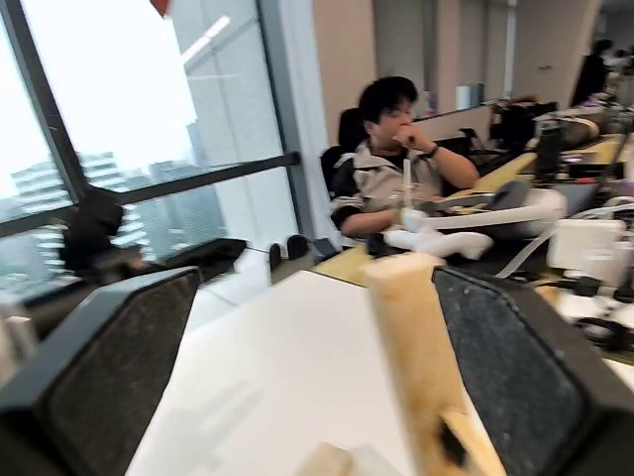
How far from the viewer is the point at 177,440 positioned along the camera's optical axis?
1.143ft

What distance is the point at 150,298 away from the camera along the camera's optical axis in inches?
2.78

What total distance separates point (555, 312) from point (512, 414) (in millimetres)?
23

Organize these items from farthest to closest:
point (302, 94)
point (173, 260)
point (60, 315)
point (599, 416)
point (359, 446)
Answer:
1. point (302, 94)
2. point (359, 446)
3. point (173, 260)
4. point (60, 315)
5. point (599, 416)

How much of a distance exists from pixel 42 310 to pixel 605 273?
1.994 ft

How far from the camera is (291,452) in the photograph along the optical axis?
0.312 m

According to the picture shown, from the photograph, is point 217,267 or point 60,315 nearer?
point 60,315

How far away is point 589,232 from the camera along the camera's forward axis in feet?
1.485

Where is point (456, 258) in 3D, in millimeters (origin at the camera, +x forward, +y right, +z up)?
(600, 279, -3)

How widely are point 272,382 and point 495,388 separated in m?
0.382

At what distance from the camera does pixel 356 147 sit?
1.247 metres

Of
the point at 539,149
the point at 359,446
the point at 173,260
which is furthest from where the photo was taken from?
the point at 539,149

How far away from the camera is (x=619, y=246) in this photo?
410 mm

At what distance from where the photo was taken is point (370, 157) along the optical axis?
1161mm

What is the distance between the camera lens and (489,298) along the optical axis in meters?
0.068

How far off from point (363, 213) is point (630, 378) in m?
0.835

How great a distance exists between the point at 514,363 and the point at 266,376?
40.4 centimetres

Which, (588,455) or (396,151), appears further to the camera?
(396,151)

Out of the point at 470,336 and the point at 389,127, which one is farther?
the point at 389,127

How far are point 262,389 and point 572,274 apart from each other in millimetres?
487

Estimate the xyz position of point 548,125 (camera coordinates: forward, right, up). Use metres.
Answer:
(1.030, 0.795, 0.451)

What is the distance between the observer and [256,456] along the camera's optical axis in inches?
12.38

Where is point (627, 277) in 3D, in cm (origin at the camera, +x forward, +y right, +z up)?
(40.2, 42.2, -2.8)
